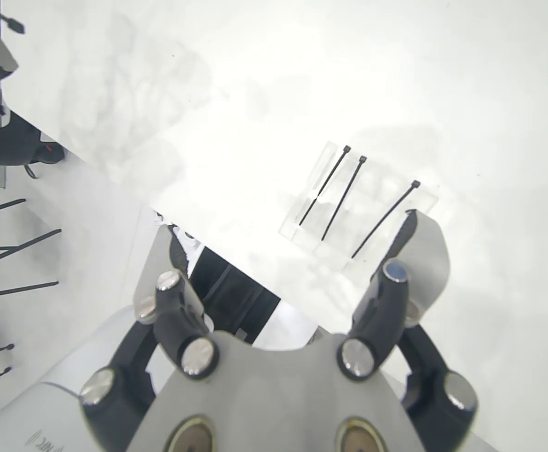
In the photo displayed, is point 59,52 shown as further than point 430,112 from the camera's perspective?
Yes

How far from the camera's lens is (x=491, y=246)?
0.17m

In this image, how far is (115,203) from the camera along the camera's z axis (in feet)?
4.56

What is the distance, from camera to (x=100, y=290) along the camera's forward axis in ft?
5.77

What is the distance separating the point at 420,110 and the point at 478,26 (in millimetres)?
64

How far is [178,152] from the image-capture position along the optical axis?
0.27 meters

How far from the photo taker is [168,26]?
0.759 ft

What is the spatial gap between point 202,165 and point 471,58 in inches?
10.65

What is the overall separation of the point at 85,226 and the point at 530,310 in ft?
6.99

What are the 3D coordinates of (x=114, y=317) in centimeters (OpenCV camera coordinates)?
(-29.9, 17.3, 41.4)

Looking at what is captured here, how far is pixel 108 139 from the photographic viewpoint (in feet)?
1.01

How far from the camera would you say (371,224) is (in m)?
0.20

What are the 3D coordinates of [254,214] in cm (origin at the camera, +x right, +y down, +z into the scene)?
(-2.0, -1.4, 24.6)

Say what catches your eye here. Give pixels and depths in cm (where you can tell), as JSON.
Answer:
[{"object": "tabletop", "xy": [309, 53], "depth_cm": 18.6}, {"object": "clear flat holder", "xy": [427, 198]}]

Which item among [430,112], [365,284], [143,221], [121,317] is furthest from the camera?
[143,221]

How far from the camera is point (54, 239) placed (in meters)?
1.79

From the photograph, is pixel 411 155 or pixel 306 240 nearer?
pixel 411 155

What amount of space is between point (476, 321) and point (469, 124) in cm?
17.8
